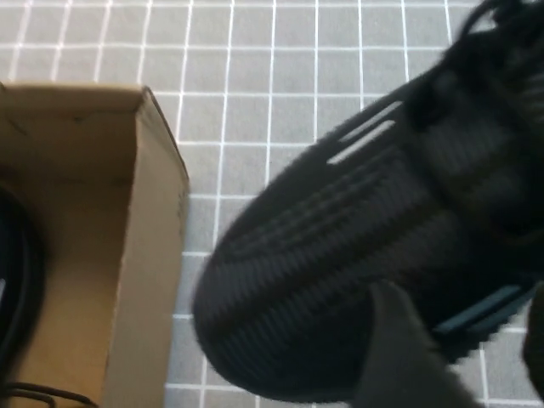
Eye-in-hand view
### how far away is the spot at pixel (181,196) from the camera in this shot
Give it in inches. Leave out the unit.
15.3

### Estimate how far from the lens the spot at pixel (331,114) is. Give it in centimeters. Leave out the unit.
43.5

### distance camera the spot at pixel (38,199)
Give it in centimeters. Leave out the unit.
41.5

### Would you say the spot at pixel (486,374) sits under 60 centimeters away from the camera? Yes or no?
Yes

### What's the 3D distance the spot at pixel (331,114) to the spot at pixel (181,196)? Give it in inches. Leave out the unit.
5.8

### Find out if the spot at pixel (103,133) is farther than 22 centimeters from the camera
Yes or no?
Yes

